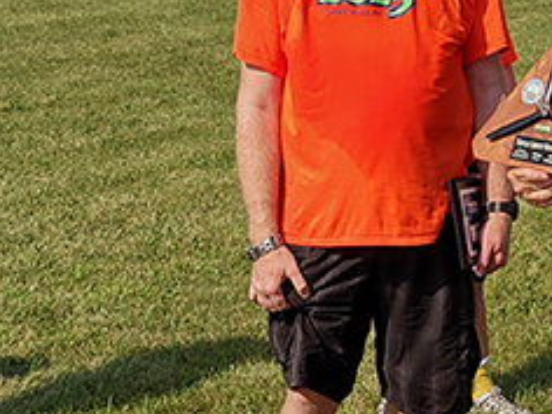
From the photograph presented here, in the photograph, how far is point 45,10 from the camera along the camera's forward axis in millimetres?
15065

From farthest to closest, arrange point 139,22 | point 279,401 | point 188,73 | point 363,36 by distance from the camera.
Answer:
point 139,22, point 188,73, point 279,401, point 363,36

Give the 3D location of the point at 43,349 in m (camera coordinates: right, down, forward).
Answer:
(-1.06, 0.65, 5.84)

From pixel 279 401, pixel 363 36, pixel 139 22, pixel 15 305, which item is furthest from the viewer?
pixel 139 22

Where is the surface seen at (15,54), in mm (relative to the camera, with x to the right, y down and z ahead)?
(-2580, -1502, 12477)

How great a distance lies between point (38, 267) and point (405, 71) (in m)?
3.91

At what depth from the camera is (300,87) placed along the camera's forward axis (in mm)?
3482

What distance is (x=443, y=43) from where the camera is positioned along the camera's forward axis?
3.43 metres

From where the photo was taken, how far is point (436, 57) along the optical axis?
11.2ft

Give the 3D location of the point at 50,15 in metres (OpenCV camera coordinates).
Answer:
(-2.64, -2.24, 14.76)

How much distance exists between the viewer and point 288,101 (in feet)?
11.6

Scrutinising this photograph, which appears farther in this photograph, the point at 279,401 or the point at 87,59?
the point at 87,59

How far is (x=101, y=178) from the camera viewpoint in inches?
335

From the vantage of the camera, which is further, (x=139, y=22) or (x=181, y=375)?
(x=139, y=22)

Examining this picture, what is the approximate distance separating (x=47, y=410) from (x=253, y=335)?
3.86 ft

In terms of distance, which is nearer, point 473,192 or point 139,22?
point 473,192

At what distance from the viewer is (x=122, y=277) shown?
6762mm

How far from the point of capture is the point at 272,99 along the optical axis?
3567mm

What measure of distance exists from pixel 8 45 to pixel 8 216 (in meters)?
5.55

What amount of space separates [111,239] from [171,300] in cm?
104

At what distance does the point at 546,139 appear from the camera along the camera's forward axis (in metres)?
2.76

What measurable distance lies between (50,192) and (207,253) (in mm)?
1543

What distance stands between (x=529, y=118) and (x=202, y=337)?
11.2 feet
